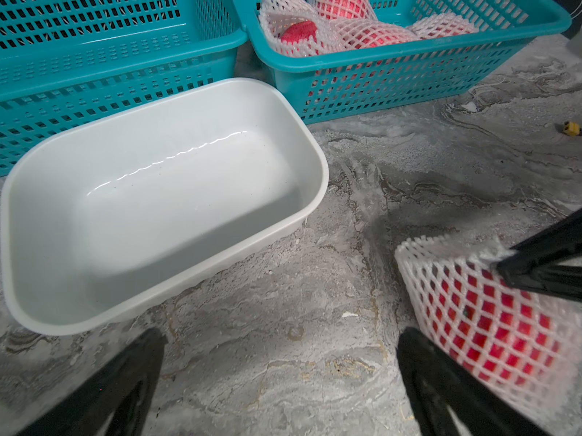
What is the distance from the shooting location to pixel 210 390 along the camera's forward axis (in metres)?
0.196

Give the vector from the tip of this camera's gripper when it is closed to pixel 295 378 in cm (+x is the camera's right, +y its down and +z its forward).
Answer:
(0.6, 7.5, 10.7)

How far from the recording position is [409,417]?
0.659ft

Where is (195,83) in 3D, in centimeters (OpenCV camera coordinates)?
(-9.7, -12.8, 23.7)

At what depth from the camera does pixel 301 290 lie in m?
0.231

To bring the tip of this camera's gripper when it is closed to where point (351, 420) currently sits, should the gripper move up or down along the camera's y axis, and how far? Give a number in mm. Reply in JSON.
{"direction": "down", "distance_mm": 100}

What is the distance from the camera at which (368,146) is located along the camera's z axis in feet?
1.004

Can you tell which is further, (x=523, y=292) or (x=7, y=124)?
(x=7, y=124)

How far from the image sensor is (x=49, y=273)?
0.186 meters

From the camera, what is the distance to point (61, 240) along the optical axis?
0.211 meters

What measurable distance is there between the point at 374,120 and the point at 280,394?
1.006 ft

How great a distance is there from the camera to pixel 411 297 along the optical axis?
0.223 m

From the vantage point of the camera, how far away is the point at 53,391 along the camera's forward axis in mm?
187

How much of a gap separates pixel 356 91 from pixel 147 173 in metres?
0.245

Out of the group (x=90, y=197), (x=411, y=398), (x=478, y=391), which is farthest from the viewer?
(x=90, y=197)

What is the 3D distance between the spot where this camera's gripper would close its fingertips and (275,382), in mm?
130

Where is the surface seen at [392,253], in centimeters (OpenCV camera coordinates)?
(10.2, 3.3, 25.3)

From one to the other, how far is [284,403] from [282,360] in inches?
1.07

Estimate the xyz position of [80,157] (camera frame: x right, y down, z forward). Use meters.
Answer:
(-0.198, -0.053, 0.221)

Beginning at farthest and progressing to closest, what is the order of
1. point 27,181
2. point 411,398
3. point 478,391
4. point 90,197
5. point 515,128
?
point 515,128, point 90,197, point 27,181, point 411,398, point 478,391

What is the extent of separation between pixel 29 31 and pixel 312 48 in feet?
1.287

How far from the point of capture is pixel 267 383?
20.1 cm

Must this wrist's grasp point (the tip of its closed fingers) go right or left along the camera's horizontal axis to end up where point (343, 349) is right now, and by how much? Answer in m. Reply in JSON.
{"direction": "right", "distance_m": 0.048}

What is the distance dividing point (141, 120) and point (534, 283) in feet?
1.065

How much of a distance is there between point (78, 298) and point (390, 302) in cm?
27.2

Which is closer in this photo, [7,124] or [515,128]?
[7,124]
